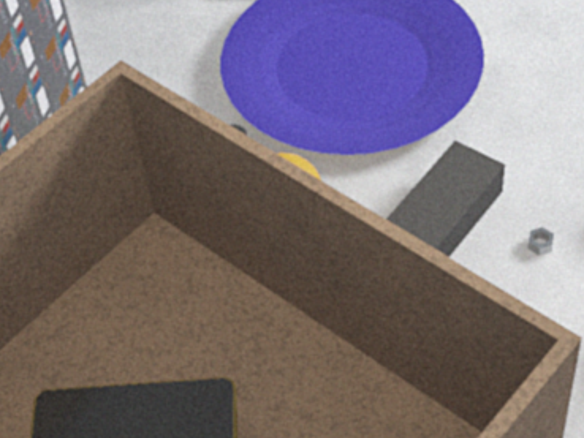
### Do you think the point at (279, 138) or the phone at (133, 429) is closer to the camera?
the phone at (133, 429)

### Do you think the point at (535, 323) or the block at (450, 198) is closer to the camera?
the point at (535, 323)

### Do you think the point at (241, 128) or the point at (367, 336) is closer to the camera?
the point at (367, 336)

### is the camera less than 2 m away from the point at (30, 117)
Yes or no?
yes

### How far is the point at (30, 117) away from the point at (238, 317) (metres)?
approx. 0.228 m

